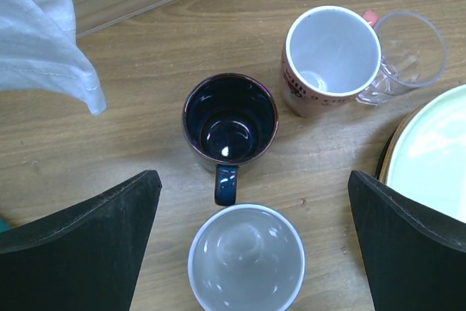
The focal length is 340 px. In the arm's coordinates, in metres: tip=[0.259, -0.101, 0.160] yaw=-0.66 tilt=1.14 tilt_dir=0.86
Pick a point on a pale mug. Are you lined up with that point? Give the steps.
Pale mug: at (246, 259)
Where the gripper would land if lowered vertically: (240, 202)
Error right in the picture ≈ 0.005 m
Error up in the picture ≈ -0.046 m
Picture right, in the arm's axes = (cos(yaw), sin(yaw)) = (cos(-0.66), sin(-0.66)) = (0.790, -0.613)
Picture up, in the arm's axes = (-sin(yaw), cos(yaw)) = (0.613, 0.790)
Move = error right * picture right + error up * picture up = 0.005 * (0.790, -0.613) + (-0.046) * (0.613, 0.790) = (-0.024, -0.039) m
Goal = tip + move = (0.259, -0.101) + (-0.024, -0.039) = (0.235, -0.140) m
Length of the move = sqrt((-0.024)^2 + (-0.039)^2) = 0.046 m
Lined up (within 0.02 m)? 0.046 >= 0.02, so no
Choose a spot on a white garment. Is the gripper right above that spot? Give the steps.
White garment: at (34, 52)
Where the gripper would land if lowered vertically: (240, 202)
Error right in the picture ≈ -0.081 m
Error up in the picture ≈ 0.039 m
Picture right, in the arm's axes = (cos(yaw), sin(yaw)) = (cos(-0.66), sin(-0.66)) = (0.790, -0.613)
Picture up, in the arm's axes = (-sin(yaw), cos(yaw)) = (0.613, 0.790)
Move = error right * picture right + error up * picture up = -0.081 * (0.790, -0.613) + 0.039 * (0.613, 0.790) = (-0.040, 0.080) m
Goal = tip + move = (0.259, -0.101) + (-0.040, 0.080) = (0.219, -0.021) m
Length of the move = sqrt((-0.040)^2 + 0.080^2) = 0.089 m
Lined up (within 0.02 m)? 0.089 >= 0.02, so no
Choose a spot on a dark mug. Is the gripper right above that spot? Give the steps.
Dark mug: at (229, 110)
Where the gripper would land if lowered vertically: (240, 202)
Error right in the picture ≈ -0.012 m
Error up in the picture ≈ 0.072 m
Picture right, in the arm's axes = (cos(yaw), sin(yaw)) = (cos(-0.66), sin(-0.66)) = (0.790, -0.613)
Picture up, in the arm's axes = (-sin(yaw), cos(yaw)) = (0.613, 0.790)
Move = error right * picture right + error up * picture up = -0.012 * (0.790, -0.613) + 0.072 * (0.613, 0.790) = (0.035, 0.064) m
Goal = tip + move = (0.259, -0.101) + (0.035, 0.064) = (0.294, -0.037) m
Length of the move = sqrt(0.035^2 + 0.064^2) = 0.073 m
Lined up (within 0.02 m)? 0.073 >= 0.02, so no
